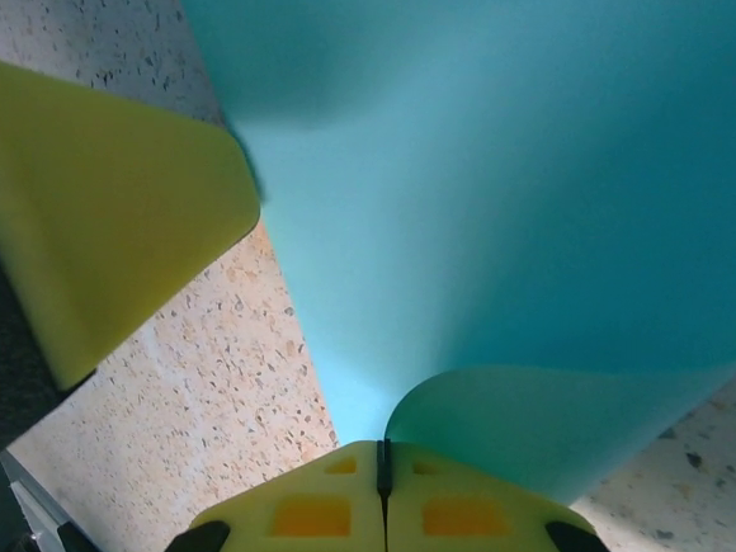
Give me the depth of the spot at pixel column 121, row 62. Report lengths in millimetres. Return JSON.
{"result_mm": 136}

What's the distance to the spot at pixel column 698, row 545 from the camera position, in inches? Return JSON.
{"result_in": 3}

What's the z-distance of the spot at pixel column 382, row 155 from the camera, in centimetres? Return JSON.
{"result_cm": 9}

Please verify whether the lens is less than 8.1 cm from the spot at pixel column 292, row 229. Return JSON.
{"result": false}

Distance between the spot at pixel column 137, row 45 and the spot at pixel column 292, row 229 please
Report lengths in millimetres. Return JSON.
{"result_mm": 66}

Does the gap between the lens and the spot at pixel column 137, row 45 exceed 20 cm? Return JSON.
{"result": false}

